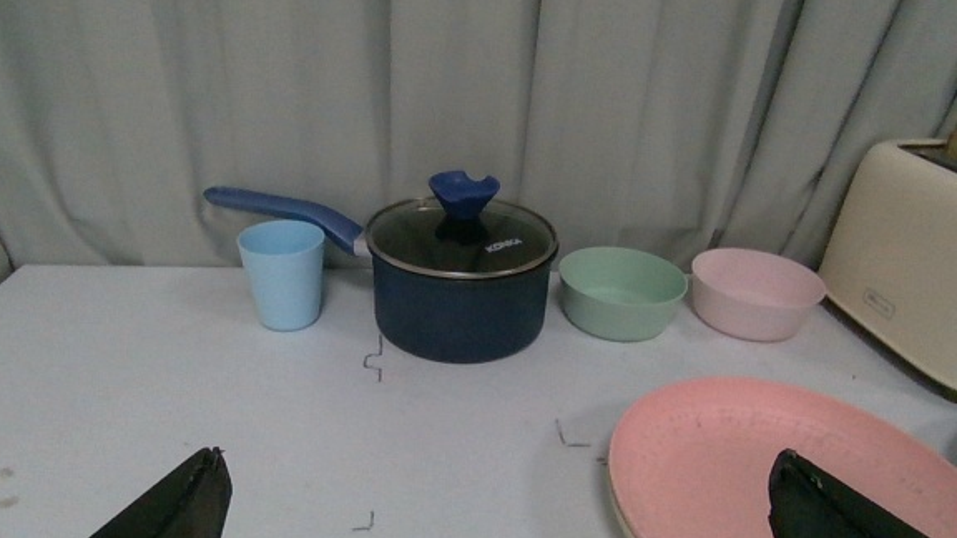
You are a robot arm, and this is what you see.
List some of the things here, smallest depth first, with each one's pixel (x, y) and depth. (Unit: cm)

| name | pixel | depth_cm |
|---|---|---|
| dark blue saucepan | [462, 274] | 51.9 |
| light blue cup | [281, 259] | 56.4 |
| beige toaster | [889, 261] | 59.0 |
| pink bowl | [748, 294] | 67.8 |
| green bowl | [607, 293] | 68.0 |

